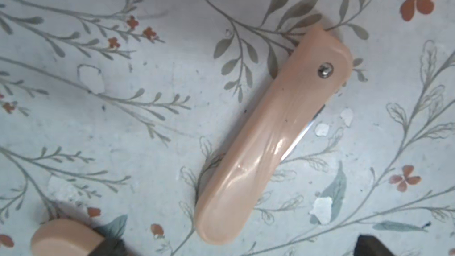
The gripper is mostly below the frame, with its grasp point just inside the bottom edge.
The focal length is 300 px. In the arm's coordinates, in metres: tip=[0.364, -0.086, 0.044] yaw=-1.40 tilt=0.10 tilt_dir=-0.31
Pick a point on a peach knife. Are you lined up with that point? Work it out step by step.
Peach knife: at (270, 137)
Spot straight below the gripper: (244, 183)
Offset right in the image ≈ 0.011 m
Offset up in the image ≈ 0.018 m
Image right, in the arm's axes = (cos(yaw), sin(yaw)) = (cos(-1.40), sin(-1.40)) = (0.170, -0.985)
Image up, in the arm's axes = (-sin(yaw), cos(yaw)) = (0.985, 0.170)
Move = offset right · image right + offset up · image up = 0.011 · (0.170, -0.985) + 0.018 · (0.985, 0.170) = (0.020, -0.008) m
Goal = tip + move = (0.364, -0.086) + (0.020, -0.008) = (0.384, -0.094) m
Length of the move = √(0.020² + (-0.008)²) = 0.022 m
Lined up (within 0.02 m)? 0.022 ≥ 0.02, so no
